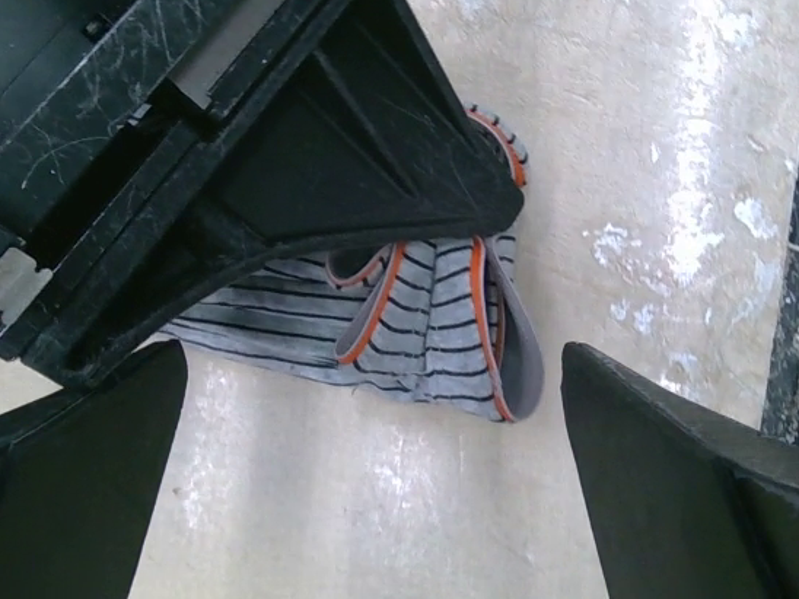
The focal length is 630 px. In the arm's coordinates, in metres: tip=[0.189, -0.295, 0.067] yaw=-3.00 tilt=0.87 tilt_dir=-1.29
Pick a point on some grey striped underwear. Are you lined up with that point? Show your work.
Grey striped underwear: at (395, 318)
Where the gripper would land if lowered vertically: (392, 340)
Error right in the picture ~ 0.001 m
Error up in the picture ~ 0.006 m
Picture right, in the arm's axes = (cos(yaw), sin(yaw)) = (cos(-3.00), sin(-3.00)) = (-0.990, -0.141)
Picture up, in the arm's axes = (-sin(yaw), cos(yaw)) = (0.141, -0.990)
Move = error right * picture right + error up * picture up = 0.001 * (-0.990, -0.141) + 0.006 * (0.141, -0.990) = (0.000, -0.006) m
Goal = tip + move = (0.189, -0.295) + (0.000, -0.006) = (0.189, -0.301) m
Length of the move = sqrt(0.000**2 + (-0.006)**2) = 0.006 m
Lined up (within 0.02 m)? 0.006 < 0.02, so yes
